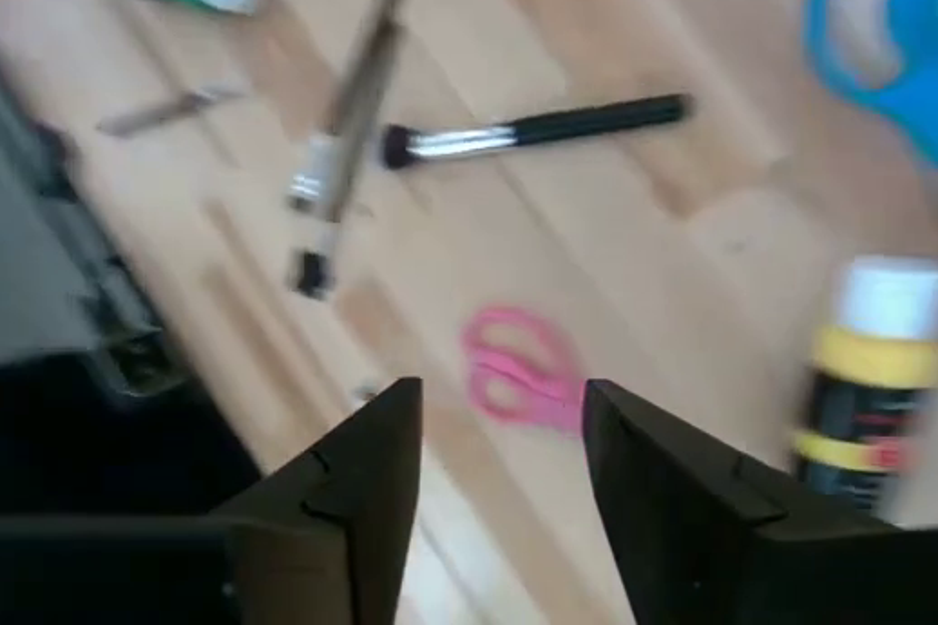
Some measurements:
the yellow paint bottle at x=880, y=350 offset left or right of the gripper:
Right: 12.2 centimeters
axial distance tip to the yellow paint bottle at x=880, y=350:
6.7 centimeters
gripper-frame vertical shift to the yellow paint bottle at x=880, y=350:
Down: 2.2 centimeters
